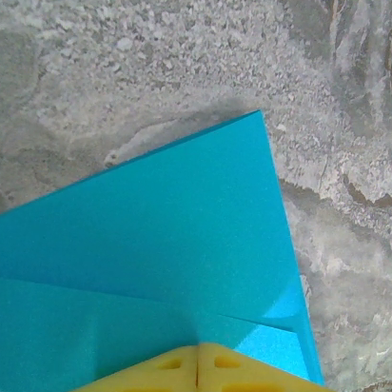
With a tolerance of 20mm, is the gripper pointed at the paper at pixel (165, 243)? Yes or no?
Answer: no
